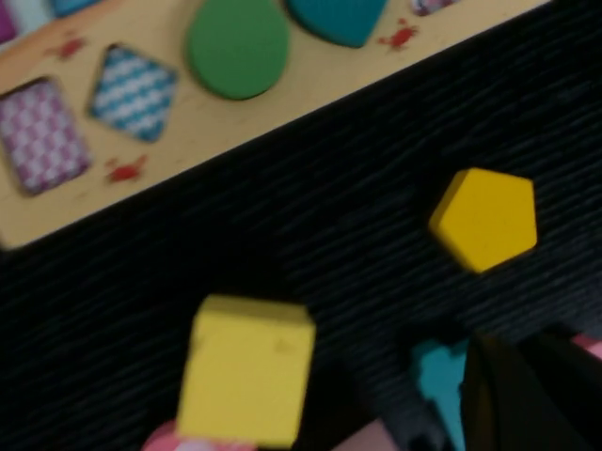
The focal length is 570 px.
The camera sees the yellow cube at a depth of 187 mm.
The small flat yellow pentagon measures 36 mm across.
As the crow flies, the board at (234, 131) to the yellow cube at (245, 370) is 93 mm.
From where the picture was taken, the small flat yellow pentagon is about 202 mm away.
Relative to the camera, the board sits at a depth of 225 mm.
